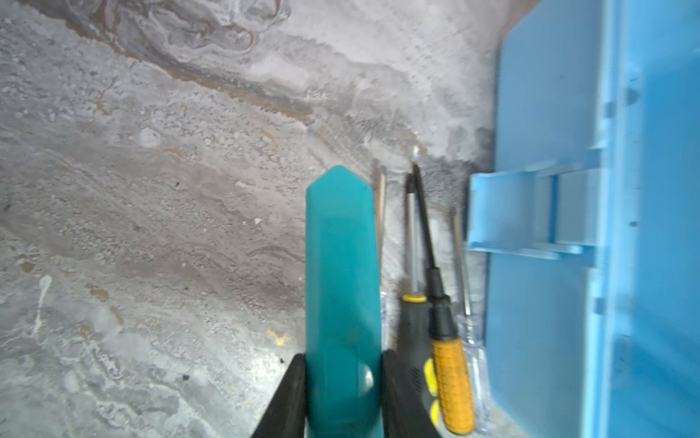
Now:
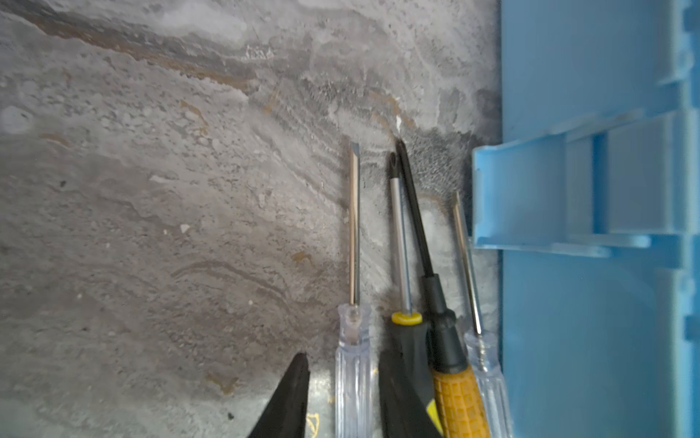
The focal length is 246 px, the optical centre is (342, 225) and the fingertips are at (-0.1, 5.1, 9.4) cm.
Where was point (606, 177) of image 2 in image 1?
[558, 205]
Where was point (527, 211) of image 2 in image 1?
[508, 224]
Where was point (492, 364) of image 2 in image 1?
[476, 338]
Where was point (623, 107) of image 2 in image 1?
[570, 159]
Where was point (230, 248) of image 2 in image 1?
[288, 238]
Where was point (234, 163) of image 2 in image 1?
[294, 176]
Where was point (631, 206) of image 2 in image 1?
[569, 226]
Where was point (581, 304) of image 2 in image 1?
[540, 293]
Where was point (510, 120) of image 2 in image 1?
[501, 154]
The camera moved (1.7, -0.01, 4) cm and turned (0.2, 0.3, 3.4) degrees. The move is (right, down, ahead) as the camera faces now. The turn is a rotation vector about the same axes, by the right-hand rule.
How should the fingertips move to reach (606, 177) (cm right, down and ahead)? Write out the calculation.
In image 1: (558, 205)
Lens distortion: small
Corrected for the turn = (558, 205) rotated by (-0.2, -0.3, -3.4) degrees = (554, 193)
Disparity in x = 554 - 606 = -52 px
Pixels from centre = 554 - 342 = 212 px
Depth = (focal length · move right - pixels from centre · move ahead) / disparity = (246 · 1.7 - 212 · 4) / (-52) = (418.2 - 848) / (-52) = -429.8 / (-52) = 8.3 cm
Right of the camera = (x - centre x) · depth / focal length = (606 - 342) · 8.3 / 246 = 8.9 cm
Down from the camera = (y - centre y) · depth / focal length = (177 - 225) · 8.3 / 246 = -1.6 cm
Offset = (right, down, depth) - fingertips = (8.9, -1.6, 8.3) - (-0.1, 5.1, 9.4) = (9.0, -6.7, -1.1) cm
Between the fingers? no
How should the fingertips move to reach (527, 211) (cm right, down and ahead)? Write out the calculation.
In image 1: (508, 224)
Lens distortion: small
Corrected for the turn = (508, 224) rotated by (-0.2, -0.3, -3.4) degrees = (506, 215)
Disparity in x = 506 - 527 = -21 px
Pixels from centre = 506 - 342 = 164 px
Depth = (focal length · move right - pixels from centre · move ahead) / disparity = (246 · 1.7 - 164 · 4) / (-21) = (418.2 - 656) / (-21) = -237.8 / (-21) = 11.3 cm
Right of the camera = (x - centre x) · depth / focal length = (527 - 342) · 11.3 / 246 = 8.5 cm
Down from the camera = (y - centre y) · depth / focal length = (211 - 225) · 11.3 / 246 = -0.6 cm
Offset = (right, down, depth) - fingertips = (8.5, -0.6, 11.3) - (-0.1, 5.1, 9.4) = (8.6, -5.7, 1.9) cm
Between the fingers? no
